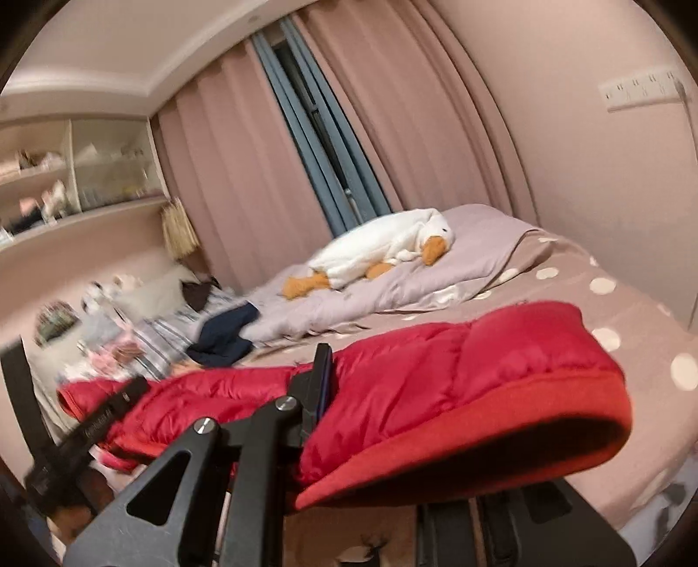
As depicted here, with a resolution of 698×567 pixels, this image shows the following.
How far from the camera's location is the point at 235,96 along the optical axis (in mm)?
1383

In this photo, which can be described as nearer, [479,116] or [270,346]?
[270,346]

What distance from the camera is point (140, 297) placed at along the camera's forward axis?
4.127 feet

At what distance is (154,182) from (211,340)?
5.060 ft

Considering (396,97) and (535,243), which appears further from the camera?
(396,97)

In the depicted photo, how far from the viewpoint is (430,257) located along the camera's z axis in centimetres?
90.2

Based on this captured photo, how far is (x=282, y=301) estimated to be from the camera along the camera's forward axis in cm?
121.8

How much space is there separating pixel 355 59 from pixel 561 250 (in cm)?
151.0

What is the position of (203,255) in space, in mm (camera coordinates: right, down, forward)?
(-1132, -231, 1844)

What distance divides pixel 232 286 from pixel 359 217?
1.071m

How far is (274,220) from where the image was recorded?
1667mm

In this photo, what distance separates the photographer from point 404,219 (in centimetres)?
101.7

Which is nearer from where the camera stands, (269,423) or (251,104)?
(269,423)

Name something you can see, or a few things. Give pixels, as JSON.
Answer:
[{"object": "jacket", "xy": [471, 371]}]

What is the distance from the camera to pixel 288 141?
4.785 feet

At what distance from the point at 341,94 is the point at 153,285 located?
165.6 cm

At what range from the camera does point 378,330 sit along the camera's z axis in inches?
27.88

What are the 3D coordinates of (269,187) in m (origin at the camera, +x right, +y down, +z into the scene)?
(-0.520, -0.634, 1.593)
